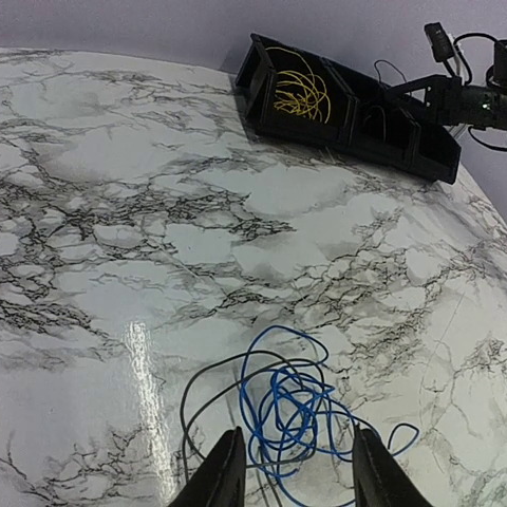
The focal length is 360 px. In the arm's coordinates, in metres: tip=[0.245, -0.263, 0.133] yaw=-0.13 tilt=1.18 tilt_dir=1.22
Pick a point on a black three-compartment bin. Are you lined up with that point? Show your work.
Black three-compartment bin: at (356, 124)
Spot straight below the gripper: (202, 474)
Offset right in the image ≈ 0.121 m
Offset up in the image ≈ 0.393 m
Image right, in the arm's axes = (cos(yaw), sin(yaw)) = (cos(-0.13), sin(-0.13)) = (0.992, -0.130)
Image up, in the arm's axes = (-sin(yaw), cos(yaw)) = (0.130, 0.992)
Move = offset right · image right + offset up · image up = 0.121 · (0.992, -0.130) + 0.393 · (0.130, 0.992) = (0.171, 0.374) m
Target = tip + move = (0.245, -0.263) + (0.171, 0.374) = (0.416, 0.111) m
Distance to move = √(0.171² + 0.374²) = 0.411 m
Lined up (within 0.02 m)? 0.411 ≥ 0.02, so no
